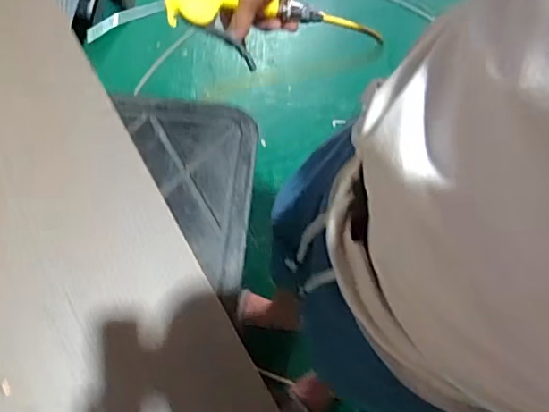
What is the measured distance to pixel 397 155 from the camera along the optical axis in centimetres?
37.6

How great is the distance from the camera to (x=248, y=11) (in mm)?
601

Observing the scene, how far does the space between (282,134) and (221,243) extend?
3.749 feet

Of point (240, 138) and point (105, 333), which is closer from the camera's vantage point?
point (105, 333)

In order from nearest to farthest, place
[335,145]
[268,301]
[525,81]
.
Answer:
[525,81] < [335,145] < [268,301]

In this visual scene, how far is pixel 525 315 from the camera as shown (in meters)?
0.308

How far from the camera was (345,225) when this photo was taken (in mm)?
477

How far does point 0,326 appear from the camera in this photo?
492mm

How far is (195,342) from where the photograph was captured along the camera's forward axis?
527 mm

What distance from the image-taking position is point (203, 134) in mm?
635

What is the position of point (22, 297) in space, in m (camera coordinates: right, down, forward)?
(-0.259, 0.094, 0.508)

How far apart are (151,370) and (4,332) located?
0.498 feet

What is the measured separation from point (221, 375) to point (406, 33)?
1770mm

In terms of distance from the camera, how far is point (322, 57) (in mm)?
1883

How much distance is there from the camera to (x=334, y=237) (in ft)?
1.579

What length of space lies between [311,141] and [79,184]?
3.840ft

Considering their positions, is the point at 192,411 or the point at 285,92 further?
the point at 285,92

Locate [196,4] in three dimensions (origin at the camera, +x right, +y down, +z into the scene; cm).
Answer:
(-9.2, -23.1, 59.6)

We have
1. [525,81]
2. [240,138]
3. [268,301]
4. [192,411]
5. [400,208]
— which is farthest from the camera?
[268,301]

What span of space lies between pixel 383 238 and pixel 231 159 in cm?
27.0

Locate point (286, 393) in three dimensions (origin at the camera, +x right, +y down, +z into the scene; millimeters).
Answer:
(20, 469, 1354)

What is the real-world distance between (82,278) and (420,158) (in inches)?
13.92
